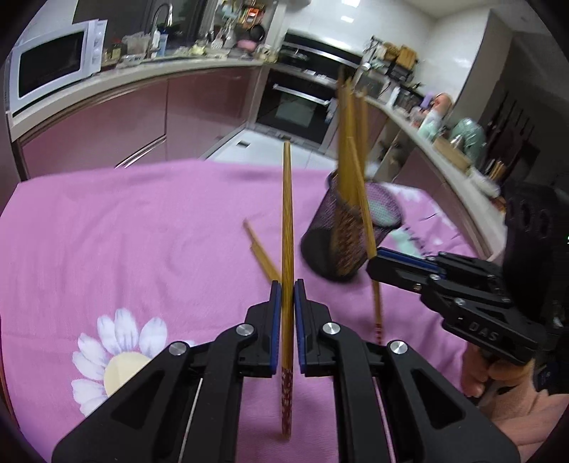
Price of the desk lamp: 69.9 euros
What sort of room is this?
A kitchen
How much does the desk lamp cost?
69.9 euros
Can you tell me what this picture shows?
A black gripper holds a long, thin wooden stick over a pink cloth with a flower print, with more sticks in a dark cup and a kitchen behind.
Compare the depth of the pink-clothed desk at pixel (107,232) and the point at (244,332). Which is farther? Use a full sentence.
Of the pink-clothed desk at pixel (107,232) and the point at (244,332), the one farther from the camera is the pink-clothed desk at pixel (107,232).
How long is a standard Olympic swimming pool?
An Olympic swimming pool is 50 metres long.
What's the distance from my viewpoint to the point at (245,228)? Use a full sentence.
The point at (245,228) appears at a camera distance of 0.242 m.
What's the distance between the point at (343,106) and the pink-clothed desk at pixel (107,232)? Use a full sentence.
distance from the point at (343,106) to the pink-clothed desk at pixel (107,232) is roughly 0.273 m
